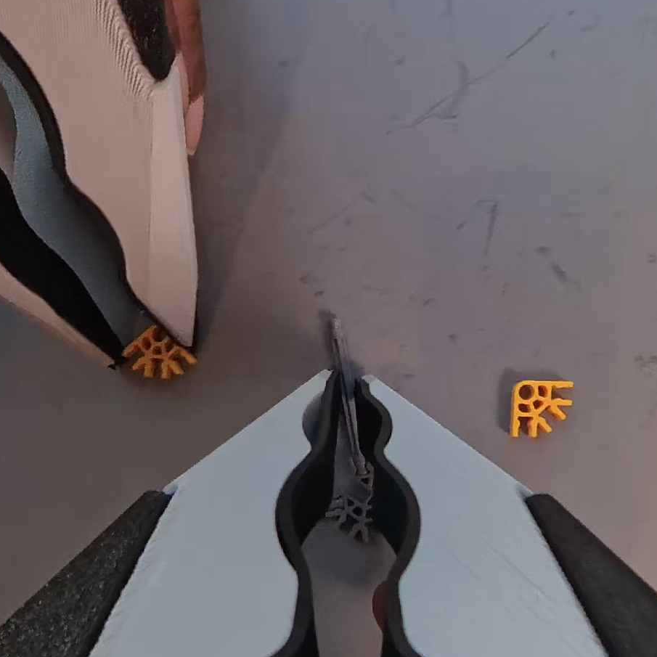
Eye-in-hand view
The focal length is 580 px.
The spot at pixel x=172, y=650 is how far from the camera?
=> about 2.6 inches
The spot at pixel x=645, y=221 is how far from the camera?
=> about 6.0 inches
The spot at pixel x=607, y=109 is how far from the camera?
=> about 6.3 inches
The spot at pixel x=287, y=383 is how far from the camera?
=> about 6.2 inches
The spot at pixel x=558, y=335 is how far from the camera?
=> about 5.9 inches
